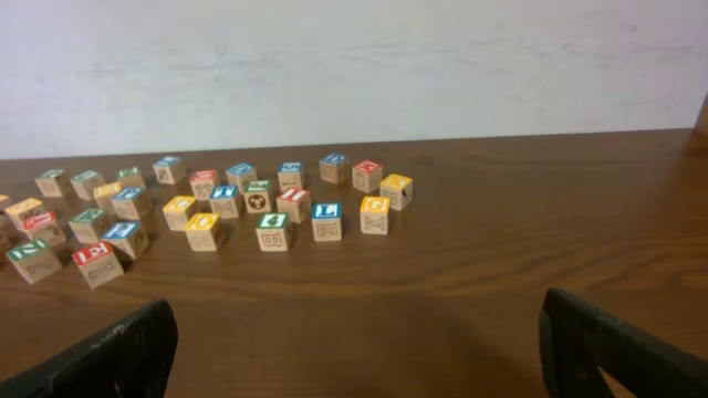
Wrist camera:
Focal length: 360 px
Suppose the cube at pixel (x=96, y=261) is to be moved into the yellow block at pixel (x=374, y=203)'s column of the photo. Is the needed shift toward the left?
A: yes
B: no
Answer: B: no
Interpolating halfway from the yellow block at pixel (x=374, y=203) toward the cube at pixel (x=96, y=261), is the new point to the left or right of where you started?
A: left
B: right
Answer: A: left
